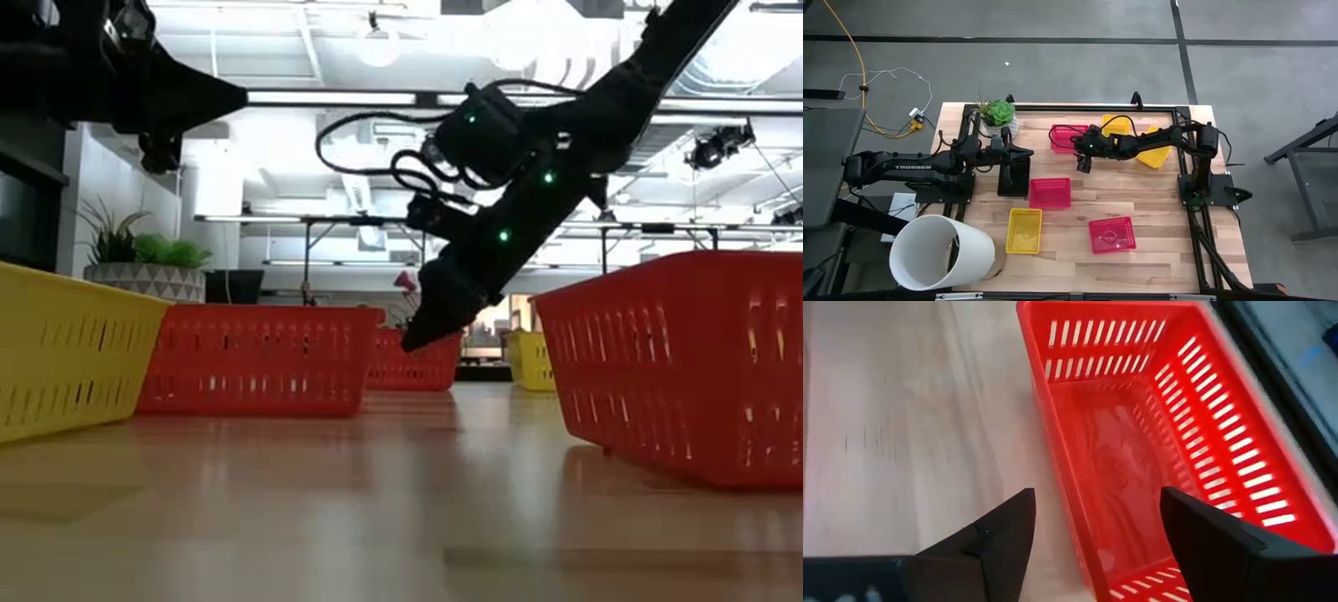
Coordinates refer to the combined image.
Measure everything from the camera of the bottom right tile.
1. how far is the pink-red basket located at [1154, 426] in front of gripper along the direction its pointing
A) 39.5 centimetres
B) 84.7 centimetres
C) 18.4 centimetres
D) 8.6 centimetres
D)
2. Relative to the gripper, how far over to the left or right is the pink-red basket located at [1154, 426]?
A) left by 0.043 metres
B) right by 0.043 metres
B)
